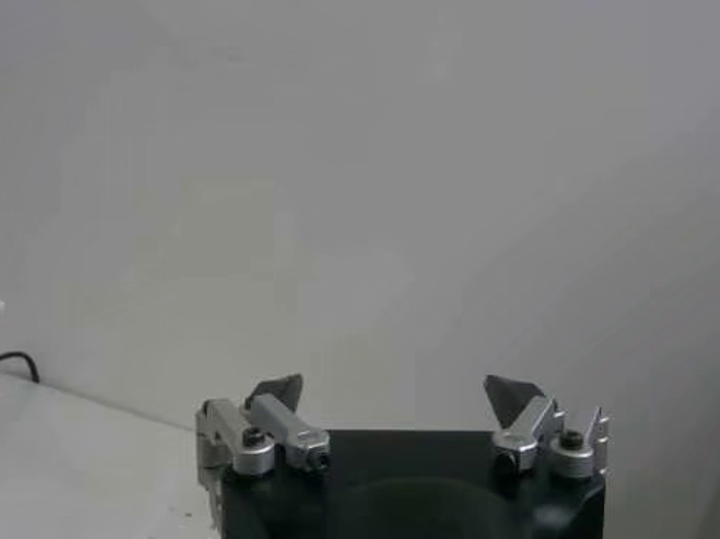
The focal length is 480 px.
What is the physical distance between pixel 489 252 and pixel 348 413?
0.864ft

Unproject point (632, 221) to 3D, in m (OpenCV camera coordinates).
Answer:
(0.317, -0.055, 0.547)

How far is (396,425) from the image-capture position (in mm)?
595

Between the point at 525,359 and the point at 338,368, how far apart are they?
0.751ft

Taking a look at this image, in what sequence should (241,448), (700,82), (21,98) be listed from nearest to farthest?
(241,448) < (700,82) < (21,98)

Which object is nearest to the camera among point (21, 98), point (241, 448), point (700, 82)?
point (241, 448)

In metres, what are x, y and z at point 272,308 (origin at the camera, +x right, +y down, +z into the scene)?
(-0.109, 0.048, 0.600)

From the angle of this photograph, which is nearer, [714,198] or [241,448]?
[241,448]

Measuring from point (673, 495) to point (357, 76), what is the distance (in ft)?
2.090

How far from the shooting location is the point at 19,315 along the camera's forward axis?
634 mm

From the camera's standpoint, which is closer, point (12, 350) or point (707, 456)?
point (707, 456)

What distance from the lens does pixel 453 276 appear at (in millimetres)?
574

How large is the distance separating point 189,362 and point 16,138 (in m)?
0.365

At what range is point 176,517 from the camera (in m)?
0.450

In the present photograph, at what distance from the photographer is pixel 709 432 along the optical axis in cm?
55.9

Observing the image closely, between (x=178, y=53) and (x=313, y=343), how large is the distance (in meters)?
0.395

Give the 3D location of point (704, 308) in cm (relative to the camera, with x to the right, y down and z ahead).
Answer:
(40.4, 4.6, 54.6)

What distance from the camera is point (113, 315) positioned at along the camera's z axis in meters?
0.621

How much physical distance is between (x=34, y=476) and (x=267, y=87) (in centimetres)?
47.7

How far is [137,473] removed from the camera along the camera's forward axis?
500 mm

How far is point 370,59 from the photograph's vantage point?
1.866 feet

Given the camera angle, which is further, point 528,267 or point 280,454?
point 528,267

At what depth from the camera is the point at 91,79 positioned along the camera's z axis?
0.610 m
